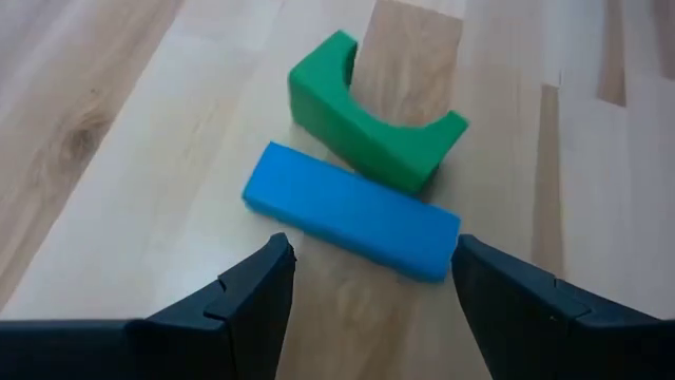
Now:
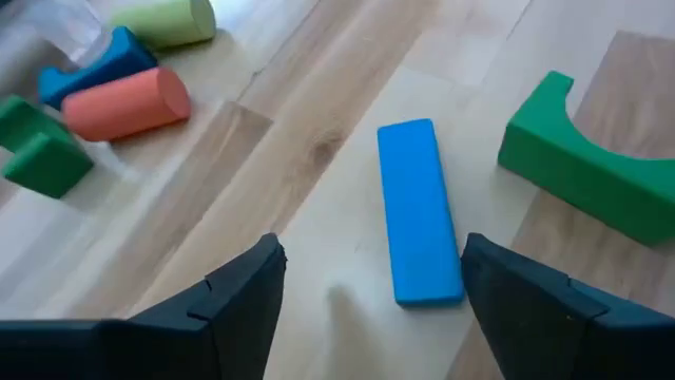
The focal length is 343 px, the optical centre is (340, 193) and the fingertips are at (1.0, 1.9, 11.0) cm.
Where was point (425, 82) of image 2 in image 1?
[204, 46]
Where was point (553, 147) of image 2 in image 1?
[332, 105]
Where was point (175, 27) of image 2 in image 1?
out of view
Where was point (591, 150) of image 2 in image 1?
[360, 117]
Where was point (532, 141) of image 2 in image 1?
[315, 100]
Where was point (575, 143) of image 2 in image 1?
[348, 108]
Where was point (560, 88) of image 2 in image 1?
[344, 49]
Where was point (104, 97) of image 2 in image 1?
out of view
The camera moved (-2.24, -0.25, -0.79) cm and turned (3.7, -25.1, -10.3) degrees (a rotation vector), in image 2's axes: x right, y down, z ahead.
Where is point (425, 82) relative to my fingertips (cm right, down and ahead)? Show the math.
Same point in image 1: (204, 46)
Lens distortion: small
Without the rotation = (204, 46) rotated by (-3.7, 25.1, 10.3) degrees = (385, 72)
Shift in x = 385 - 425 = -40 px
Pixels from centre = 385 - 340 = 45 px
Depth = (focal length * move right - pixels from centre * move ahead) / shift = (343 * (-2.24) - 45 * (-0.79)) / (-40) = (-768.32 - (-35.55)) / (-40) = -732.77 / (-40) = 18.3 cm
Right of the camera = (x - centre x) * depth / focal length = (425 - 340) * 18.3 / 343 = 4.5 cm
Down from the camera = (y - centre y) * depth / focal length = (82 - 193) * 18.3 / 343 = -5.9 cm
From the fingertips = (right, down, depth) - fingertips = (4.5, -5.9, 18.3) - (1.0, 1.9, 11.0) = (3.5, -7.8, 7.3) cm
If I closed now, would that point be between the fingertips? no
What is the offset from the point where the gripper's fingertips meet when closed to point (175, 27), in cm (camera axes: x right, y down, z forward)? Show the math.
Same point in image 1: out of view, so can't triangulate
Depth by eye: about 21.8 cm
Right of the camera = (x - centre x) * depth / focal length = (175 - 340) * 21.8 / 343 = -10.5 cm
Down from the camera = (y - centre y) * depth / focal length = (27 - 193) * 21.8 / 343 = -10.6 cm
From the fingertips = (right, down, depth) - fingertips = (-10.5, -10.6, 21.8) - (1.0, 1.9, 11.0) = (-11.5, -12.5, 10.8) cm
If I closed now, would that point be between the fingertips? no
